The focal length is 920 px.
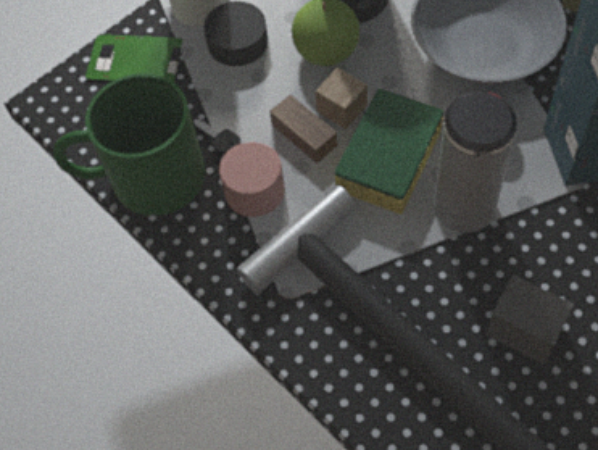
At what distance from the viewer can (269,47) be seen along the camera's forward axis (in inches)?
34.53

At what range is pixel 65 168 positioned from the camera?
2.544 feet

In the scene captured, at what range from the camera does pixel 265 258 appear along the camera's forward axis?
29.17 inches

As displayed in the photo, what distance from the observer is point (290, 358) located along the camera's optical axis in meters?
0.730

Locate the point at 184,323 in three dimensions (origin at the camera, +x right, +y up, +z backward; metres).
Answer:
(-0.192, -0.164, -1.561)

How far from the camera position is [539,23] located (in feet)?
2.797

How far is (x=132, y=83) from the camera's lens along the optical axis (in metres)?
0.761

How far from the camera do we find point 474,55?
852 millimetres

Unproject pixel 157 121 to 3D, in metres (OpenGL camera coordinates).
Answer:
(-0.126, 0.092, -0.812)

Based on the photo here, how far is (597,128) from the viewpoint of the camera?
2.323ft

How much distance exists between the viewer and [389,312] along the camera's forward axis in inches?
28.09
